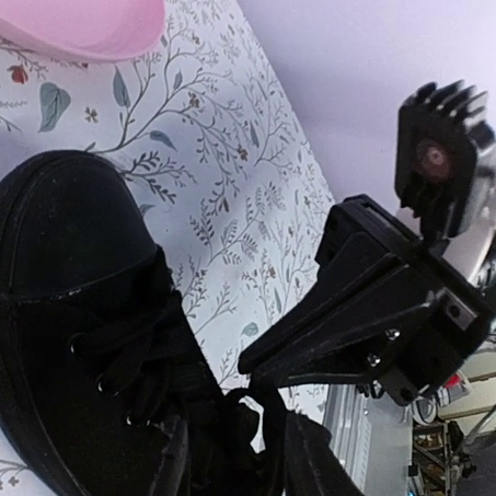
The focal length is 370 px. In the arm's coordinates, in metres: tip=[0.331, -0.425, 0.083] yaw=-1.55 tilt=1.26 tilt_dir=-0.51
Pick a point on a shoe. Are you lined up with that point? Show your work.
Shoe: at (103, 393)
Where the gripper would land if lowered vertically: (130, 425)
Error right in the image: about -0.011 m
Error up in the image: about 0.010 m
Image right, in the arm's axes = (cos(yaw), sin(yaw)) = (cos(-1.55), sin(-1.55)) = (0.021, -1.000)
Image up, in the arm's axes = (-sin(yaw), cos(yaw)) = (1.000, 0.021)
Move = error right * image right + error up * image up = -0.011 * (0.021, -1.000) + 0.010 * (1.000, 0.021) = (0.010, 0.011) m
Target = tip + move = (0.331, -0.425) + (0.010, 0.011) = (0.341, -0.414) m
Length of the move = sqrt(0.010^2 + 0.011^2) = 0.015 m
Lined up (within 0.02 m)? 0.015 < 0.02, so yes
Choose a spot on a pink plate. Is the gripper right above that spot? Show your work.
Pink plate: at (79, 21)
Where the gripper would land if lowered vertically: (130, 425)
Error right in the image: about -0.060 m
Error up in the image: about 0.210 m
Image right, in the arm's axes = (cos(yaw), sin(yaw)) = (cos(-1.55), sin(-1.55)) = (0.021, -1.000)
Image up, in the arm's axes = (-sin(yaw), cos(yaw)) = (1.000, 0.021)
Move = error right * image right + error up * image up = -0.060 * (0.021, -1.000) + 0.210 * (1.000, 0.021) = (0.209, 0.064) m
Target = tip + move = (0.331, -0.425) + (0.209, 0.064) = (0.540, -0.361) m
Length of the move = sqrt(0.209^2 + 0.064^2) = 0.219 m
Lined up (within 0.02 m)? 0.219 >= 0.02, so no
